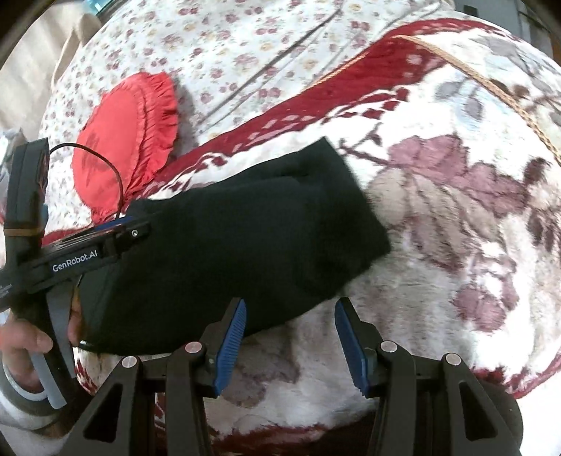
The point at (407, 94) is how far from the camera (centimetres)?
I'd estimate 20.7 centimetres.
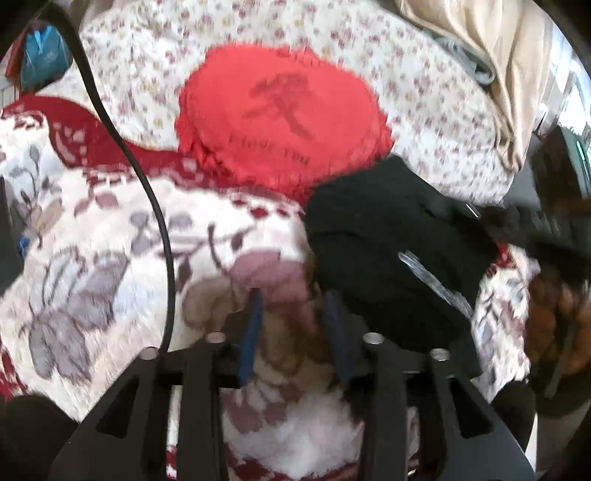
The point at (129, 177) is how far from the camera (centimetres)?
I'd estimate 26.9 centimetres.
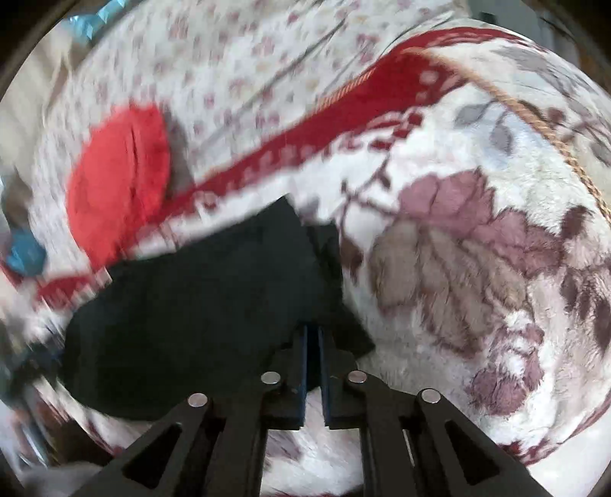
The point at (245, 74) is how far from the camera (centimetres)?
I'd estimate 32.3 centimetres.
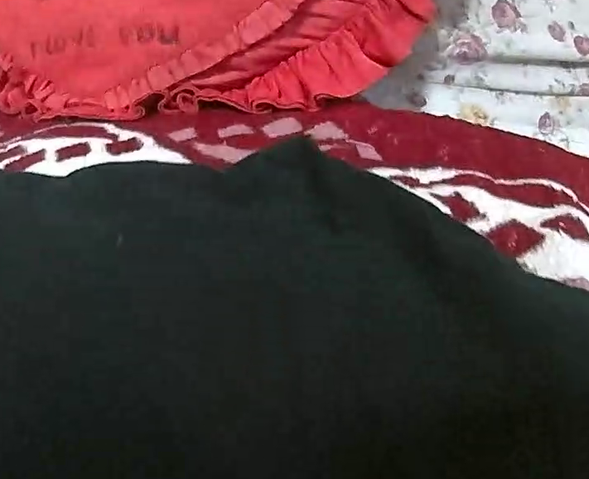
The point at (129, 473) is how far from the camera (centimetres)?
I'd estimate 11.9 centimetres.
